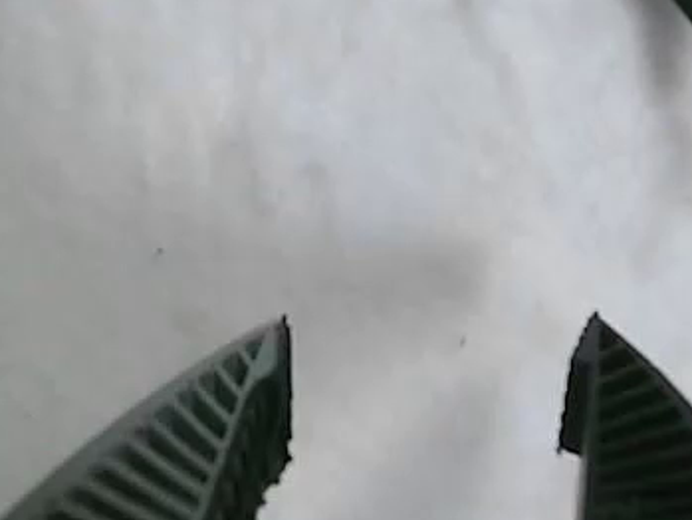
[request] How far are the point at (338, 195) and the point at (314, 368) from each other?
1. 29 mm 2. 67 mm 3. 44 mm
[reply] 1
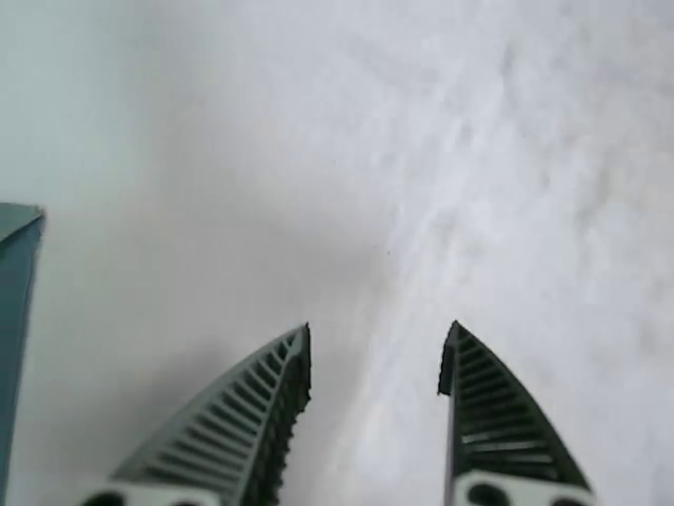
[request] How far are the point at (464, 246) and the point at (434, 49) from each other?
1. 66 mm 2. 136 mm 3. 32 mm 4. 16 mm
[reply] 1
